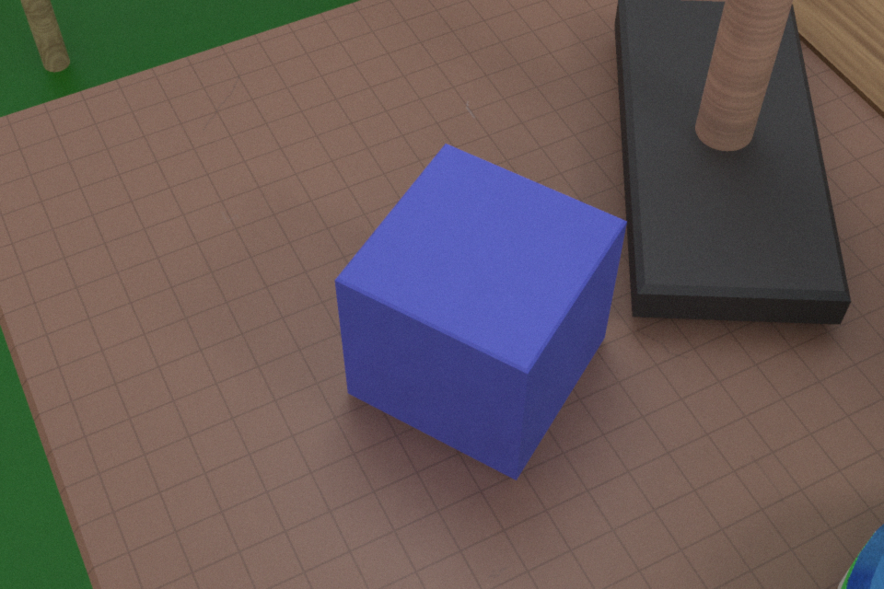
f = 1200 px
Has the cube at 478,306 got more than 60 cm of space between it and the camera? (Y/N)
N.
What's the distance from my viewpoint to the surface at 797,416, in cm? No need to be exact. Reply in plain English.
The depth is 33 cm.
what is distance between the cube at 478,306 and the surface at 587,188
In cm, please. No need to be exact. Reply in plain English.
That's roughly 11 cm.
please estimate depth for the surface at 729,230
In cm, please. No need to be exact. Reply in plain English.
Roughly 34 cm from the viewpoint.
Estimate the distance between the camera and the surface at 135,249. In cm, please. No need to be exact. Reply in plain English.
Approximately 36 cm.
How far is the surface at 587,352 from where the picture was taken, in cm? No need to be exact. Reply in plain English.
It's 33 cm away.
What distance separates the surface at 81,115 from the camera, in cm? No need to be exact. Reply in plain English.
It's roughly 39 cm from the lens.
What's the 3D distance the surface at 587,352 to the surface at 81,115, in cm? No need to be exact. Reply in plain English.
The distance is about 19 cm.
